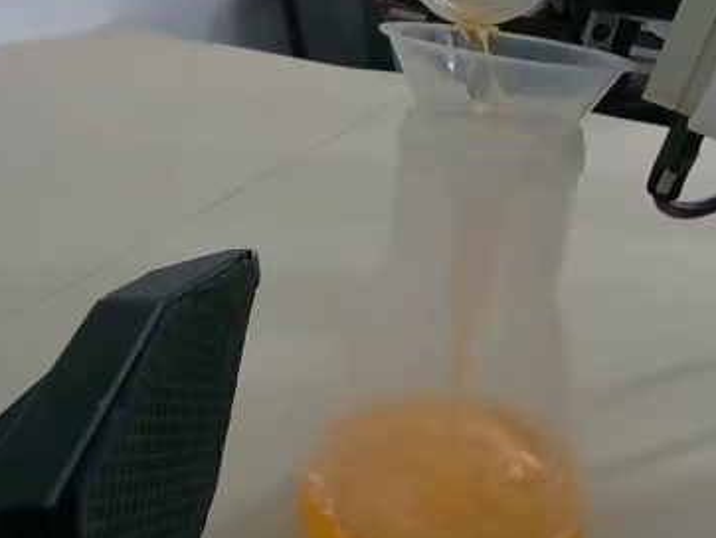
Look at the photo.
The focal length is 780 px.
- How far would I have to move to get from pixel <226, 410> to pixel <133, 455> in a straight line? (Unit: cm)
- Around 2.4 cm, point to point.
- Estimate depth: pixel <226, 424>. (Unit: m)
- It's roughly 0.094 m from the lens.
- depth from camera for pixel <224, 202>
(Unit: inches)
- Maybe 19.6 in.
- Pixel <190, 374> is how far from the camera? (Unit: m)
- Somewhere near 0.081 m.
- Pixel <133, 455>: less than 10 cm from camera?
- Yes
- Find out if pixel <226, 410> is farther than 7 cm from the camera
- Yes
